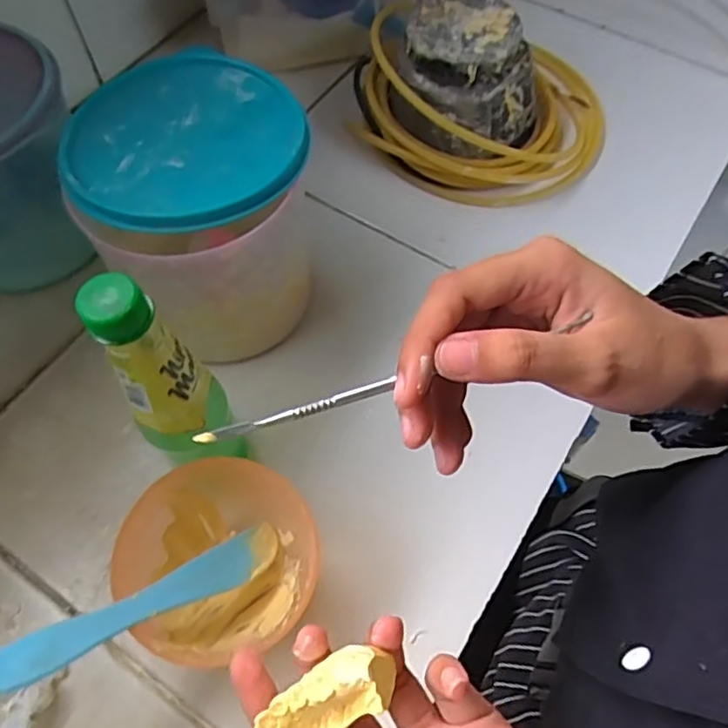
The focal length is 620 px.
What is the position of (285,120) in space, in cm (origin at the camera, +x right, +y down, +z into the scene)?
(-5.5, -16.9, 43.0)

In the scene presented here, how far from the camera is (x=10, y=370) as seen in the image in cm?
51.1

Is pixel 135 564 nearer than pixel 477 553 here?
Yes

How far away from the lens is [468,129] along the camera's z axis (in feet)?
1.81

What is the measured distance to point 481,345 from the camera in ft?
0.70

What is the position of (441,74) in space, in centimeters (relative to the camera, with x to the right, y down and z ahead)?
(6.7, -25.4, 54.2)

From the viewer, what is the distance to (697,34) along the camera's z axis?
2.227 ft

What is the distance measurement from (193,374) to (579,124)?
0.50 m

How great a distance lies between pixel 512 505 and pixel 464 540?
43mm

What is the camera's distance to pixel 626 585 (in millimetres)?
262

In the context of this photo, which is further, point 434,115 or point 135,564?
point 434,115

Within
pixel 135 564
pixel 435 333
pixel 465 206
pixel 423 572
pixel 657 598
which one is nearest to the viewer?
pixel 435 333

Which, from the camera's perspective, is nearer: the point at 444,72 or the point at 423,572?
the point at 423,572

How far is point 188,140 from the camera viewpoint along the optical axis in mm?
420

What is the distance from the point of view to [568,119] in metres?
0.64

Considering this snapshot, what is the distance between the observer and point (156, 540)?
0.41 metres

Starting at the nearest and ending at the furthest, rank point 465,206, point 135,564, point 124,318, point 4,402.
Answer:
point 124,318 < point 135,564 < point 4,402 < point 465,206

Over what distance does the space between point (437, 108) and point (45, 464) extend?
443 mm

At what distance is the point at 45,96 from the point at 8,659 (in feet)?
1.25

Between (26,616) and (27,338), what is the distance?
0.22m

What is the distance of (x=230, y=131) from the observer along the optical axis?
42.6cm

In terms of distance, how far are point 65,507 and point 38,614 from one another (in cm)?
7.5

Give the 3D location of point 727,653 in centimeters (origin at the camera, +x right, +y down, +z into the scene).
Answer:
(11.7, 9.3, 19.9)
